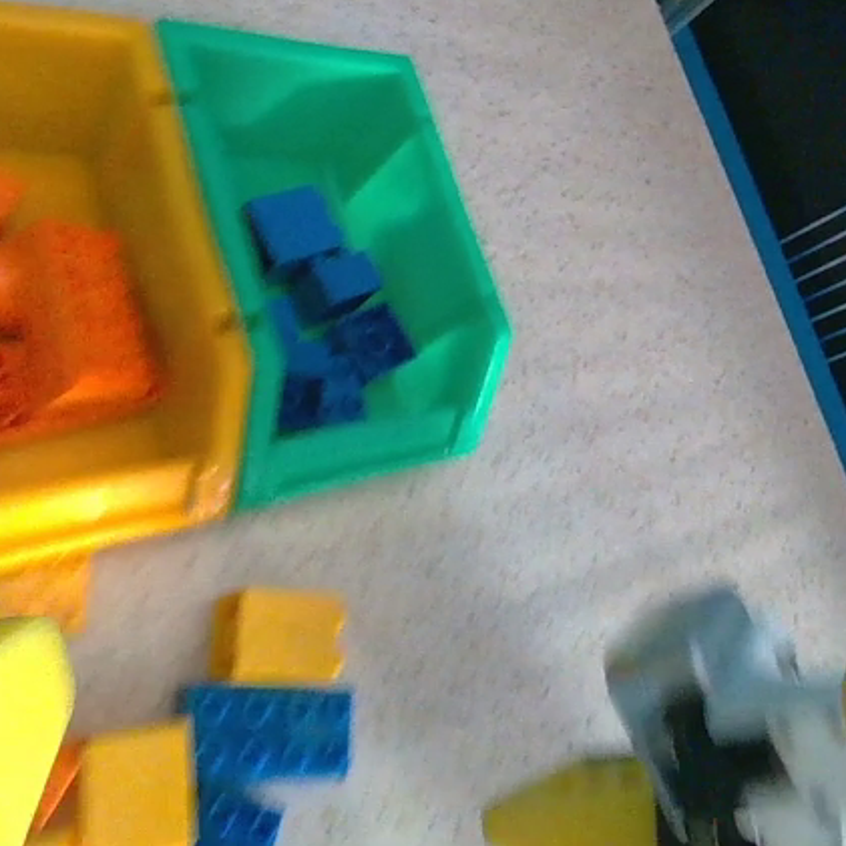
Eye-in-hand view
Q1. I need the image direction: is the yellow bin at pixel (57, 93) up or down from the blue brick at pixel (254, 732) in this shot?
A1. up

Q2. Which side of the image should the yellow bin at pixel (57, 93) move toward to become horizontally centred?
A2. right

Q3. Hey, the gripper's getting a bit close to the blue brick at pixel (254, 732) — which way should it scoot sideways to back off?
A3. right

